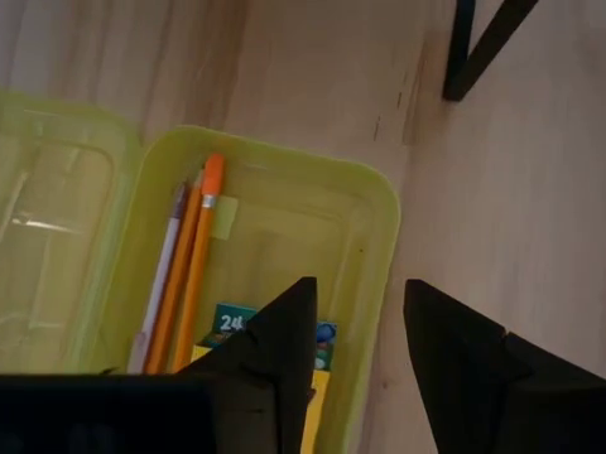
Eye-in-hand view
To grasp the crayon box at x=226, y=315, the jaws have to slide left.
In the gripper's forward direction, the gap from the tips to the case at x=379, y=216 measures 0.13 m.
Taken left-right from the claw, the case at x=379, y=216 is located 0.02 m right.
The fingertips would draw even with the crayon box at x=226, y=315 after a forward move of 0.11 m.
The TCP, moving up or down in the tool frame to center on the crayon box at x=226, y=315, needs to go 0.07 m down.
